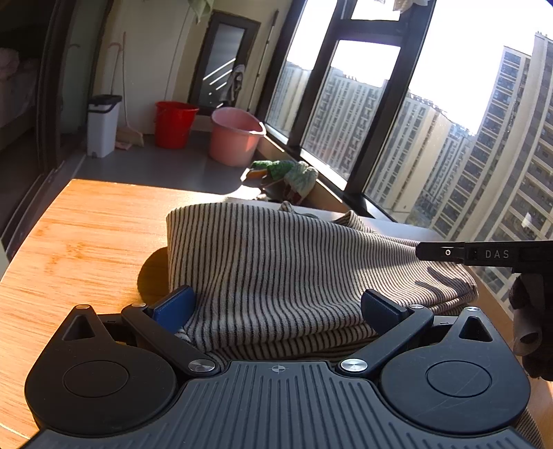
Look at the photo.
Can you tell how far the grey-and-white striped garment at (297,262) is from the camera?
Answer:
It's 0.16 m away.
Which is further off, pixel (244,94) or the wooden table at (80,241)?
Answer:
It's pixel (244,94).
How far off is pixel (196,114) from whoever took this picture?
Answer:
Maybe 1.99 m.
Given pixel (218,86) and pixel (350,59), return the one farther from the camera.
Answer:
Pixel (218,86) is the more distant one.
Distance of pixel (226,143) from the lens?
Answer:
I'd say 1.70 m.
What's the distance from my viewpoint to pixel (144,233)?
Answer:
0.21 m, roughly.
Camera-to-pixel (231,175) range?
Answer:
Roughly 1.67 m from the viewpoint.
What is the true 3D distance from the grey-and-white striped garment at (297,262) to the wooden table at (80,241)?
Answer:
I get 0.18 m.
